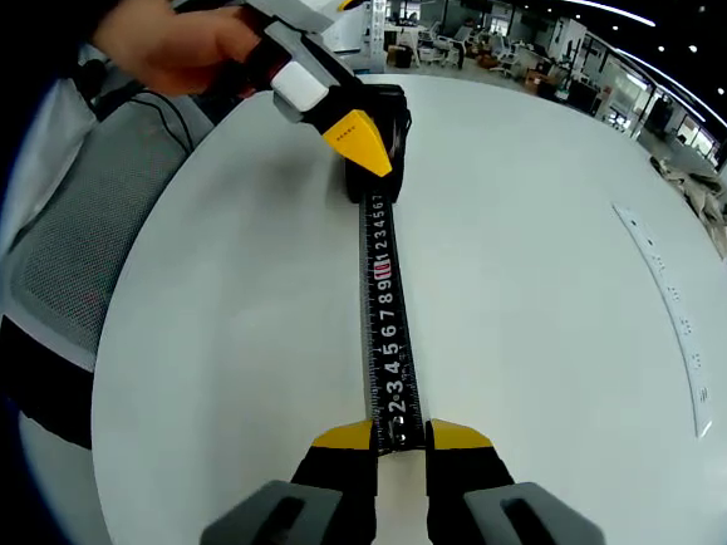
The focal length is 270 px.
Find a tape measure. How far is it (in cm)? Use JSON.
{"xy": [397, 420], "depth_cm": 11.2}
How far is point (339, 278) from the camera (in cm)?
16.8
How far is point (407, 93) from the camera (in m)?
0.357
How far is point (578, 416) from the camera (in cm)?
13.1
